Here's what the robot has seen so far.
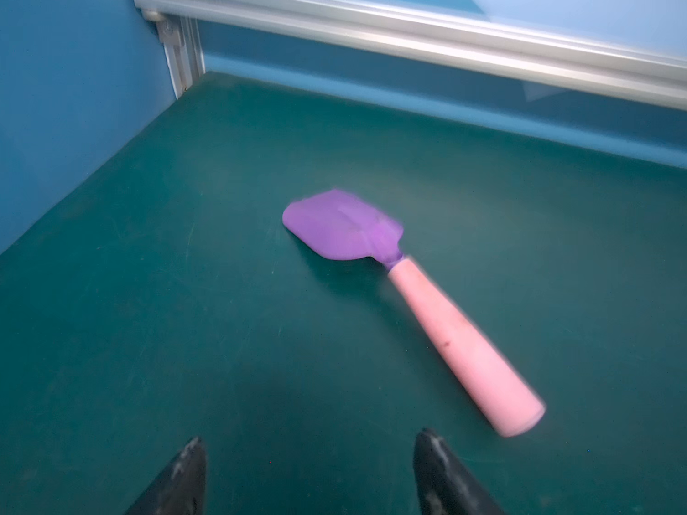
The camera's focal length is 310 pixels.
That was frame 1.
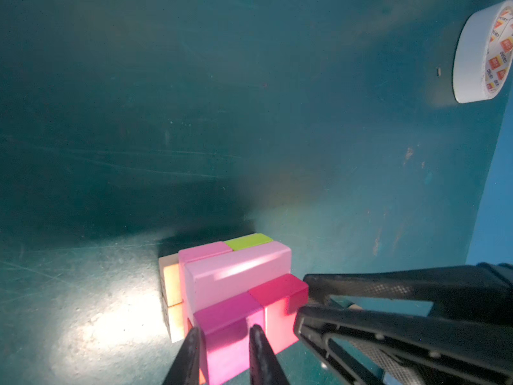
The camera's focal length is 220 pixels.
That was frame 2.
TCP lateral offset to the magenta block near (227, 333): 0.2 cm to the right
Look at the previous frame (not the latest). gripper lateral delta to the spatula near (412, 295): 6.0 cm to the right
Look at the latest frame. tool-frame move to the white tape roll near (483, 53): 28.0 cm to the right / 12.3 cm up / 21.3 cm forward
